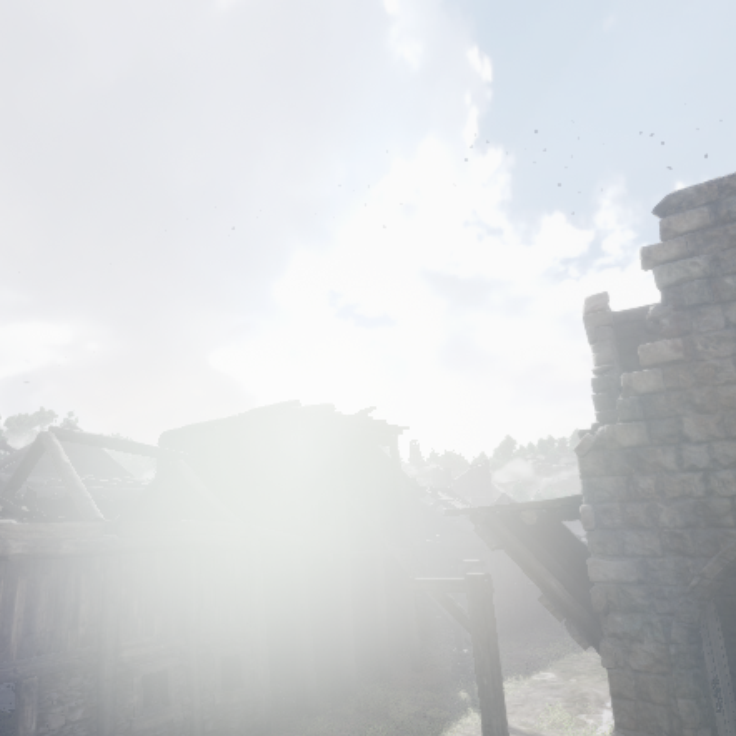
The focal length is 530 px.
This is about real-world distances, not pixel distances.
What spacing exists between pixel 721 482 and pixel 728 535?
0.76 meters

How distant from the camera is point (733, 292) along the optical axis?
867 cm

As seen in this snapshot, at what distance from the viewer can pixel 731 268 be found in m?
8.75

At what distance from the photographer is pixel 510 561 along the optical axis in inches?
1283

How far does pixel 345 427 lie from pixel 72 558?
11963mm

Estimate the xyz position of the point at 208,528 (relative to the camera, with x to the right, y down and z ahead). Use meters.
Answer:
(-4.78, 4.83, 15.21)

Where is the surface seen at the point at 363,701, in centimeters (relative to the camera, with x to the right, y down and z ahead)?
(-22, 1176, 1802)

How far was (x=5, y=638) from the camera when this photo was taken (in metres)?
10.4

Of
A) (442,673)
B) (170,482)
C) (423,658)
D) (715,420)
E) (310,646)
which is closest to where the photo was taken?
(715,420)

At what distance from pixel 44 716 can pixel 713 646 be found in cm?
1292

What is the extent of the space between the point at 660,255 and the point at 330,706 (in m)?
16.5

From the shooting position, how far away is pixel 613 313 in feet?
48.4

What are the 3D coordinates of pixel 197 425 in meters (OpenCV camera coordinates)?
(-7.87, 2.72, 23.55)

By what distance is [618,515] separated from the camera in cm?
871

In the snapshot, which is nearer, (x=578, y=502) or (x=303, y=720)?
(x=578, y=502)

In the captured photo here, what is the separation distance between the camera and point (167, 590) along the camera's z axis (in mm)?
13634

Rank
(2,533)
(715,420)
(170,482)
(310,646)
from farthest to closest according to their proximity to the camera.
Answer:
(170,482) → (310,646) → (2,533) → (715,420)

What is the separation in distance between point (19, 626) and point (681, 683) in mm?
12499

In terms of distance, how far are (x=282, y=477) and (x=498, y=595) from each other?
17.3m

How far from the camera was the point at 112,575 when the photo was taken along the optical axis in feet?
41.0

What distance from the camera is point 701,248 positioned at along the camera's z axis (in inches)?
355

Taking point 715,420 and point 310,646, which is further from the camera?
point 310,646
